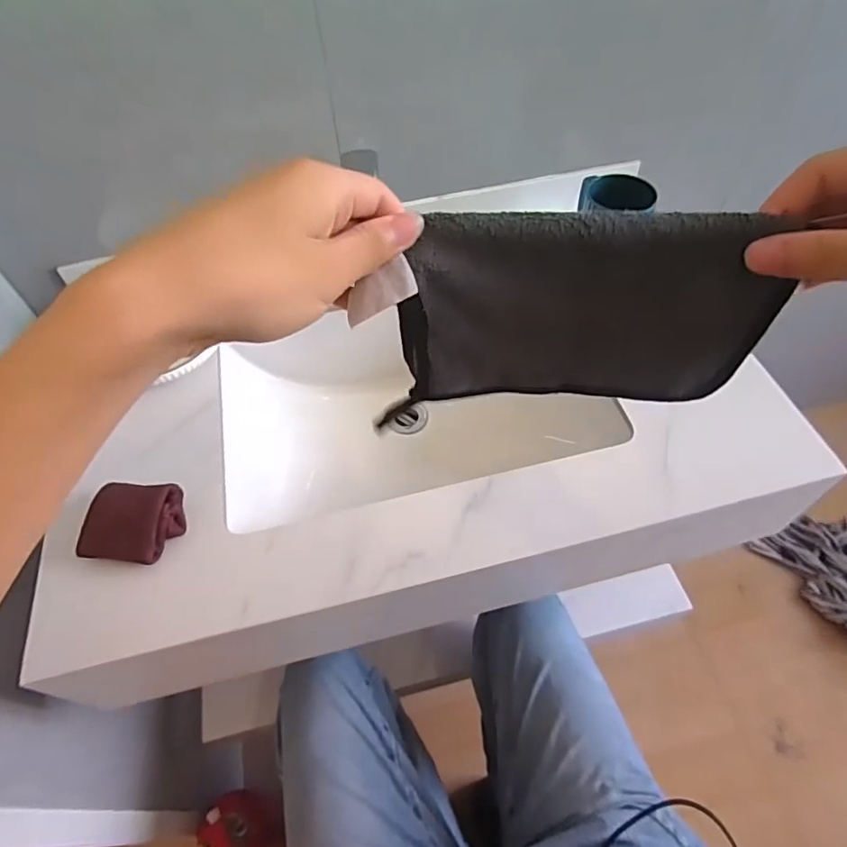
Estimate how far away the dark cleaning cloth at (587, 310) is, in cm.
30.2
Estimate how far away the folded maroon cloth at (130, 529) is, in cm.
53.8
